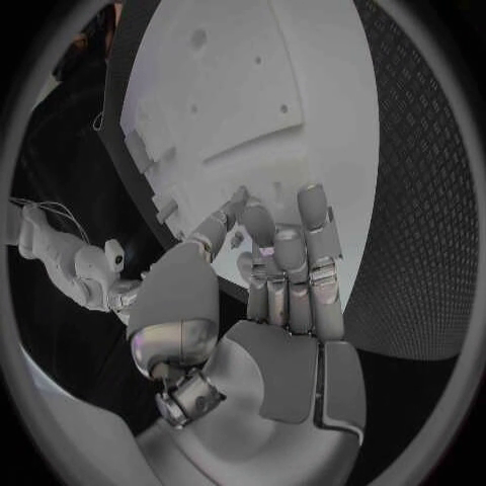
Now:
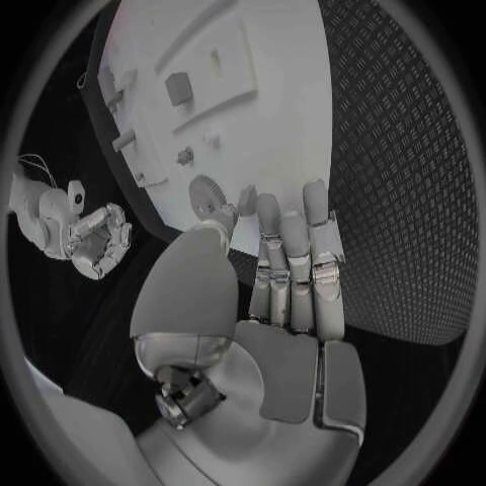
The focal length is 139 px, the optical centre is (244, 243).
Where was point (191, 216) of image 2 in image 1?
[233, 272]
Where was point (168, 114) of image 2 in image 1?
[218, 203]
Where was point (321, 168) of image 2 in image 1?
[352, 268]
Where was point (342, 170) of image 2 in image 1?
[367, 269]
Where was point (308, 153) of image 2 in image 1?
[344, 260]
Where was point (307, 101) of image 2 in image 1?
[350, 231]
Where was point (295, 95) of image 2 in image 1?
[342, 226]
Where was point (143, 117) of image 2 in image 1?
[184, 192]
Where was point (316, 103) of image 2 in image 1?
[357, 233]
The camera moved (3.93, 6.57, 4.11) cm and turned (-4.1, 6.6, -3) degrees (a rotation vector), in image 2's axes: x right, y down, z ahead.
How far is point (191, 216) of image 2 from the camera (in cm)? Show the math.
Same point in image 1: (233, 272)
Lens distortion: too large to triangulate
Depth by eye ≈ 24.2 cm
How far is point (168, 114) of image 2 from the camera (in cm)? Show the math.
Same point in image 1: (218, 203)
Lens distortion: too large to triangulate
Depth by eye ≈ 12.0 cm
